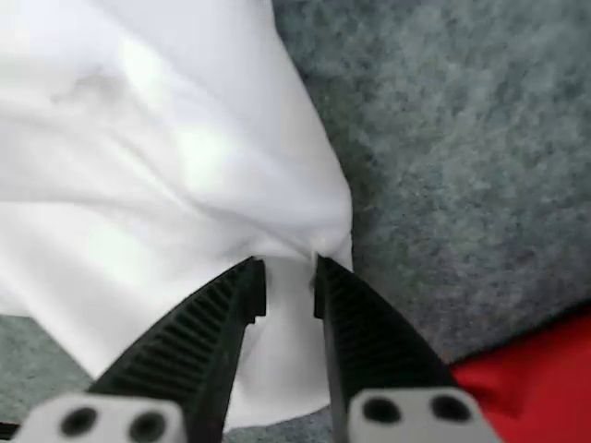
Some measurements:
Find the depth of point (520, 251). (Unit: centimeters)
11.6 centimeters
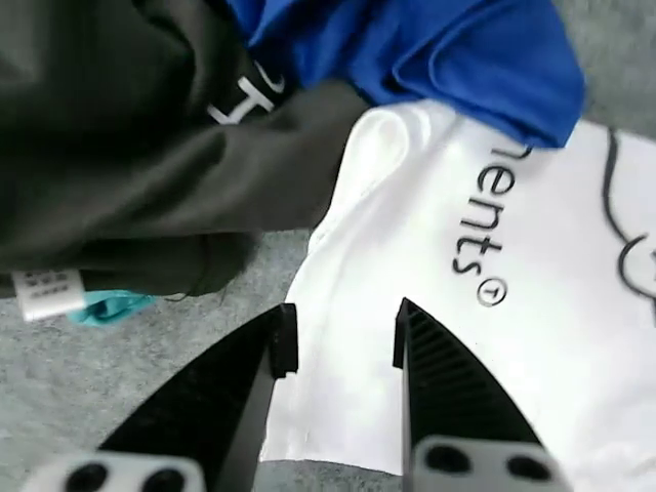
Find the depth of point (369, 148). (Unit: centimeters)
15.3 centimeters
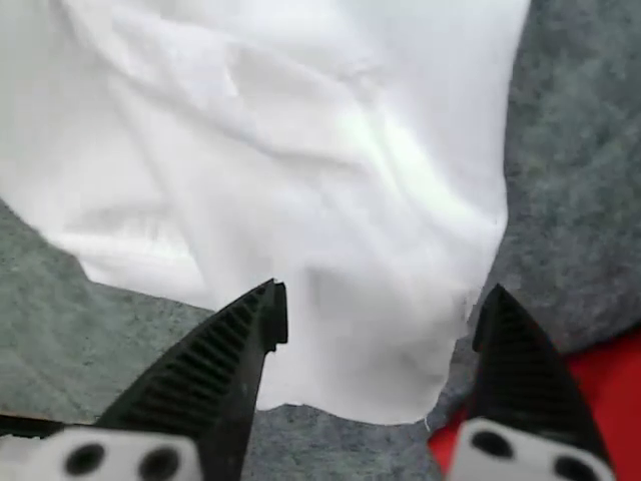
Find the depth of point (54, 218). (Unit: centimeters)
14.7 centimeters
